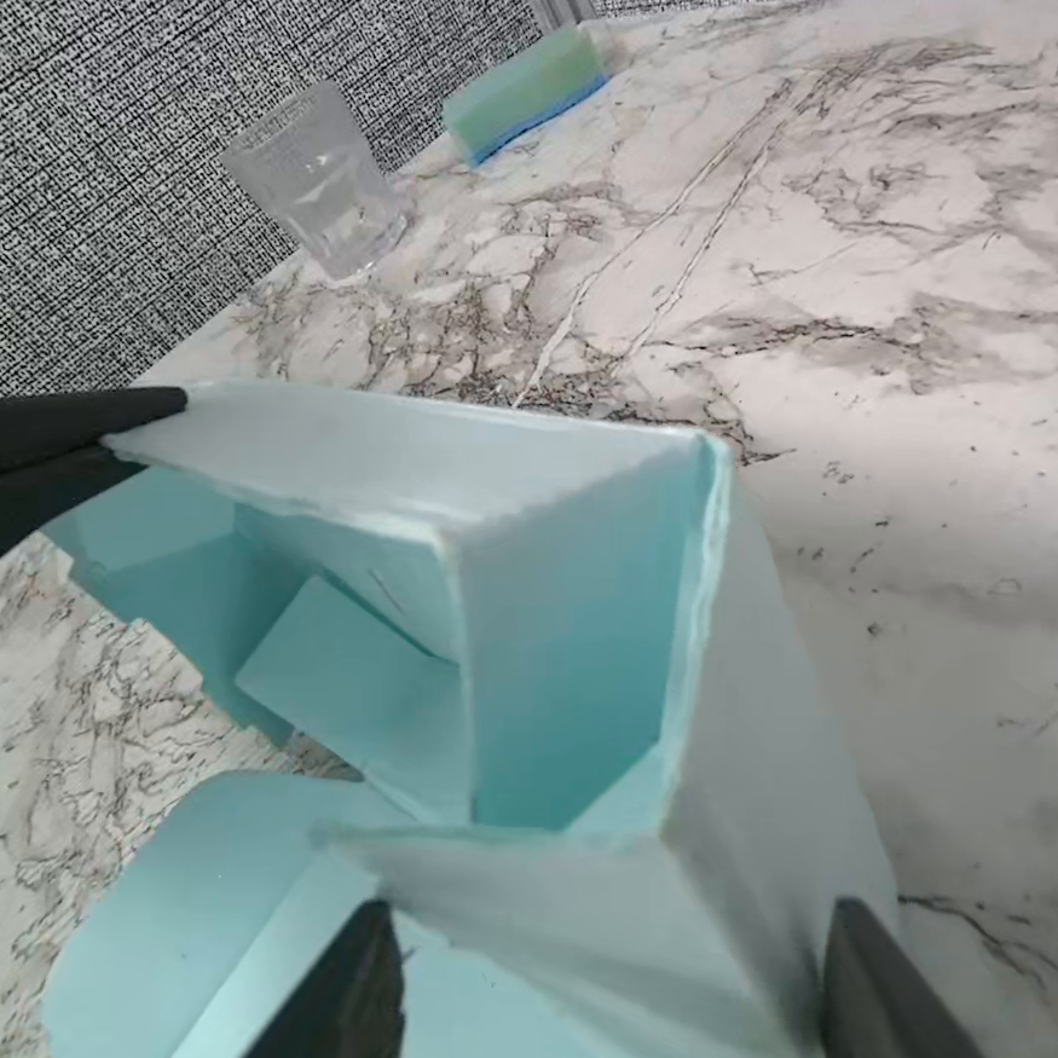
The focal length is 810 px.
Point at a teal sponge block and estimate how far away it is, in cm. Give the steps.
Location: (539, 81)
Endpoints: (453, 135), (594, 48)
Span in pixels = sqrt((594 - 453)^2 + (135 - 48)^2) = 166 px
Physical span ≈ 10.9 cm
Depth = focal length * physical span / span in pixels = 810 * 10.9 / 166 = 53.2 cm
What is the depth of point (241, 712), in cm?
25.5
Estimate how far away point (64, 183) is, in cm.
59.6
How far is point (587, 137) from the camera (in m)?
0.51
